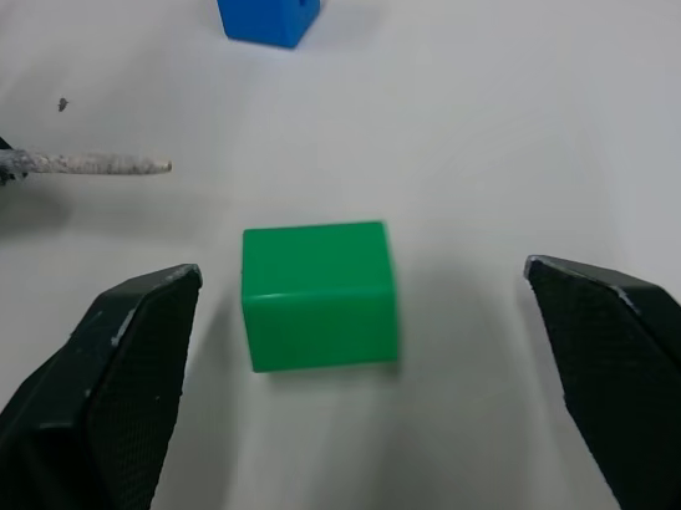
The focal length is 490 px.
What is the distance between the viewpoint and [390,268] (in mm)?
88

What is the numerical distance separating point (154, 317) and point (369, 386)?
48 millimetres

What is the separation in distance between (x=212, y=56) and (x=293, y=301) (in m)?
0.130

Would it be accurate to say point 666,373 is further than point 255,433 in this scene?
No

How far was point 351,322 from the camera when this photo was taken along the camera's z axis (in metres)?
0.089

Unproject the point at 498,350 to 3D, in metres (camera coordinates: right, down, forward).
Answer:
(0.033, 0.020, 0.105)

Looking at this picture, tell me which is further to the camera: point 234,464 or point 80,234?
point 80,234

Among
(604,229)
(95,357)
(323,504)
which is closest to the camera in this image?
(95,357)

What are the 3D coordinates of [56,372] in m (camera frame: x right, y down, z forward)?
(-0.036, 0.015, 0.059)

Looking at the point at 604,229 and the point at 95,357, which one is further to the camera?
the point at 604,229

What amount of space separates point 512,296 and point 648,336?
0.044 meters

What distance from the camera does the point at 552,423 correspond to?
0.097 meters

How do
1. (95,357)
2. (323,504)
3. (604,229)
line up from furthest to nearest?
(604,229) > (323,504) > (95,357)

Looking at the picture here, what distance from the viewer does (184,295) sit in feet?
0.298

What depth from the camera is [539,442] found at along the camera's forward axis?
95 millimetres

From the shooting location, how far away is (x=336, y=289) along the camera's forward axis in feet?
0.281

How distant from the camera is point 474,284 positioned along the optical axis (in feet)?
0.371

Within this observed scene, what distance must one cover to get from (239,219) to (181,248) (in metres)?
0.017

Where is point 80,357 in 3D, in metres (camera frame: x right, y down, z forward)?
(-0.033, 0.013, 0.061)

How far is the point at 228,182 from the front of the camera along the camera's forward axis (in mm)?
138

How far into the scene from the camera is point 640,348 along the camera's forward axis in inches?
2.67

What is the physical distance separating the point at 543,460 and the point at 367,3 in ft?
0.555

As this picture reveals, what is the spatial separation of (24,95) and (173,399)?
0.489 ft
